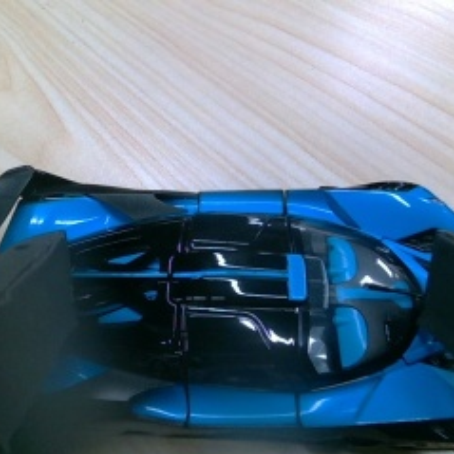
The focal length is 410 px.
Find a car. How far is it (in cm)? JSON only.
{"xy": [251, 289], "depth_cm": 9.0}
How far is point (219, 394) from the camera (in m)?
0.086
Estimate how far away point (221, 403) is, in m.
0.085
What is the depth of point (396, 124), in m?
0.156
